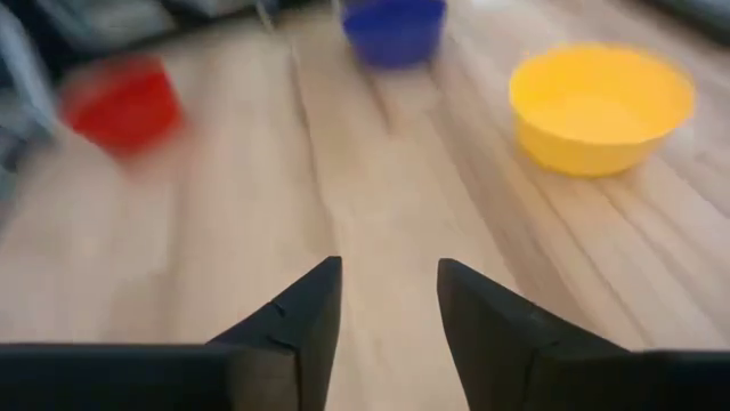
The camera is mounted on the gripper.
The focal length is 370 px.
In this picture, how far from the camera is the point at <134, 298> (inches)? 10.9 inches.
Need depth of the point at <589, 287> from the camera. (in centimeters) 22.6 centimeters.
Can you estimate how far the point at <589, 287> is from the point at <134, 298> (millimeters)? 317 millimeters.
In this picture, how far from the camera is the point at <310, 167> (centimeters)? 33.2 centimeters.
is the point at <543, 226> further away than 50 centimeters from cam No.
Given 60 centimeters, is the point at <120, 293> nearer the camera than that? Yes.
